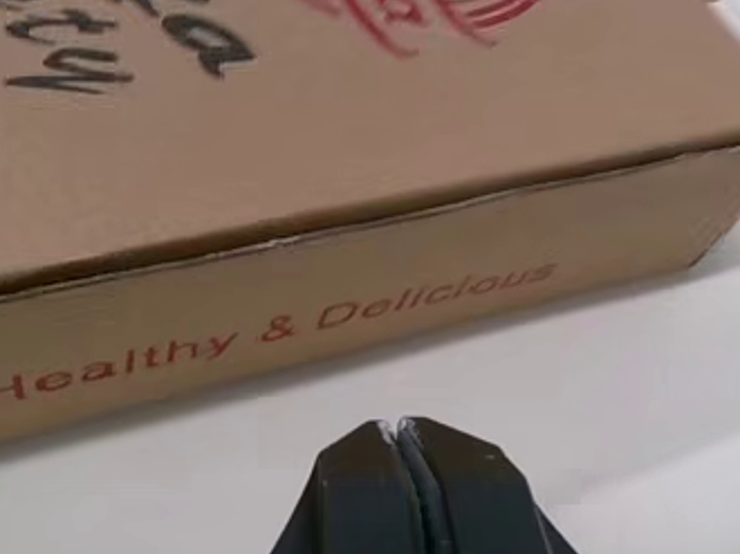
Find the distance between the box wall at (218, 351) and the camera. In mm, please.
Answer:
142 mm
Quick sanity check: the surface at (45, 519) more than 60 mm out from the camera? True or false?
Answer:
True
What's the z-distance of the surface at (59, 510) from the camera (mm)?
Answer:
135 mm
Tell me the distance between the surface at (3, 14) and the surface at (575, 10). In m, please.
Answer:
0.100 m
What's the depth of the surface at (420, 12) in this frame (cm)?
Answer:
15.7 cm
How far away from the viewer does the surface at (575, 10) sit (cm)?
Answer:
16.8 cm
